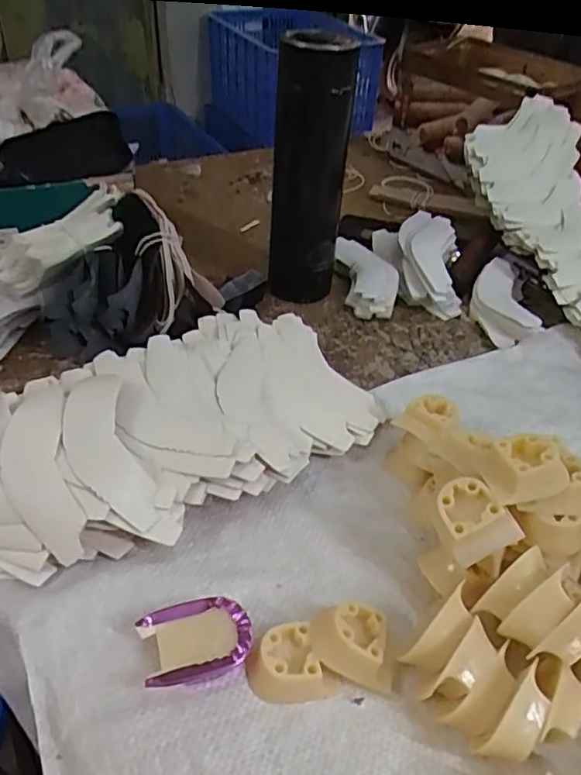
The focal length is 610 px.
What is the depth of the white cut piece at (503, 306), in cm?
57.9
